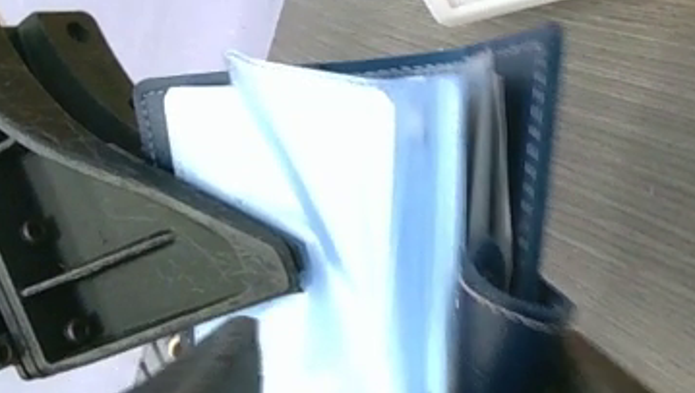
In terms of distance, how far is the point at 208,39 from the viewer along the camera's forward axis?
2.323 feet

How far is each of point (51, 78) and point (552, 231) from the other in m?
0.204

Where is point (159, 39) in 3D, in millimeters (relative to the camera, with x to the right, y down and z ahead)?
(-148, -124, 693)

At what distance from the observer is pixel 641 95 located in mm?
320

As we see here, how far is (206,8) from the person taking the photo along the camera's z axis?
700 mm

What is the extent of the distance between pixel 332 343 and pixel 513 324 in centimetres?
8.3

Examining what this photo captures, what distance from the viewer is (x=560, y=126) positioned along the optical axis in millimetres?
357

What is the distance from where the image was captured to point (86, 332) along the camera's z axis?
0.231m

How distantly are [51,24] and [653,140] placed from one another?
211 millimetres

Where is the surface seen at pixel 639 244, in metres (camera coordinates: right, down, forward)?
(0.110, 0.018, 0.306)

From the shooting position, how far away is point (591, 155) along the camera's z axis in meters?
0.338

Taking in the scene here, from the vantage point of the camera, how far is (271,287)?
7.84 inches

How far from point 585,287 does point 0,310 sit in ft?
0.690

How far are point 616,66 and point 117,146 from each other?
201mm

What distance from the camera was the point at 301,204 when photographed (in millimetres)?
193

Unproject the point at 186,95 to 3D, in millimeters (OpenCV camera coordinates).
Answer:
(-39, -24, 210)

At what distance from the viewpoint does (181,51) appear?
70.3cm

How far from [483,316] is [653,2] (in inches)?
9.74
